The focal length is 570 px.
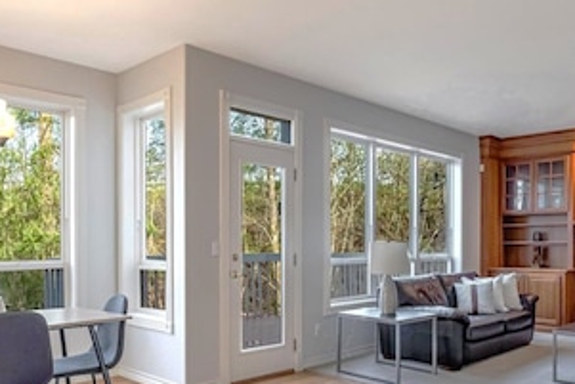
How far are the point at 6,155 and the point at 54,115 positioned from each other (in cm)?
56

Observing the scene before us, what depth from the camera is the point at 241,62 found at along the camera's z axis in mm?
4934

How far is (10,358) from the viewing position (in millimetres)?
2711

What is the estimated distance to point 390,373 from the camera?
498cm

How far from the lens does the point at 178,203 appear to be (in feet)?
14.8

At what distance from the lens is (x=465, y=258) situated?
7774 millimetres

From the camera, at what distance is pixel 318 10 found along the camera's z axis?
387 centimetres

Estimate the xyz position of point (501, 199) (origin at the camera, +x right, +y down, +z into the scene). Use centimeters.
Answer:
(319, 13, 844)

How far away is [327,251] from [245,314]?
1.15 m

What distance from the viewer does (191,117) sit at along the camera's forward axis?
14.9 feet

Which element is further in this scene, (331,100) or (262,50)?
(331,100)

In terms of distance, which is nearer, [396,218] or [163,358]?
[163,358]

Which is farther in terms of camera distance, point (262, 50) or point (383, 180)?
point (383, 180)

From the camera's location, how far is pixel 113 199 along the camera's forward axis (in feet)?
17.1

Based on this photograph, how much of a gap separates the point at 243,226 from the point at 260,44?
1.50 metres

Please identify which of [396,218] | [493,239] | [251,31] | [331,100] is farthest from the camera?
[493,239]

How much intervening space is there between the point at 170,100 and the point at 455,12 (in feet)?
7.34

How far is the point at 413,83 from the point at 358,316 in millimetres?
2298

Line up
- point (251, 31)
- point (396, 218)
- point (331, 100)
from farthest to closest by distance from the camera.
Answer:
point (396, 218), point (331, 100), point (251, 31)

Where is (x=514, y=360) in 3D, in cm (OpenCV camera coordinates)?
(228, 169, 554)

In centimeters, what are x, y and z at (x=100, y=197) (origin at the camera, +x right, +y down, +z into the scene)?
(-168, 7, 512)

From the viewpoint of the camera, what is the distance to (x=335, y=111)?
5.84 m

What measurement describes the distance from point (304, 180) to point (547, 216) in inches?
178
